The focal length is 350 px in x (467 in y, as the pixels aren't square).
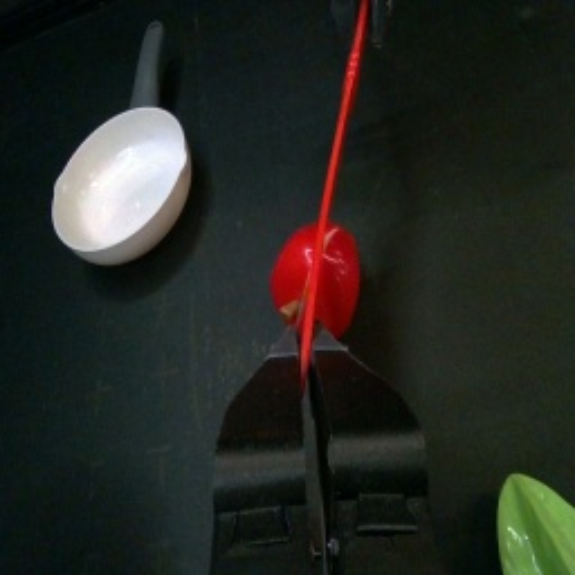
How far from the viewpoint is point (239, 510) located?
7.5 centimetres

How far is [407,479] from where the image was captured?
2.85 inches
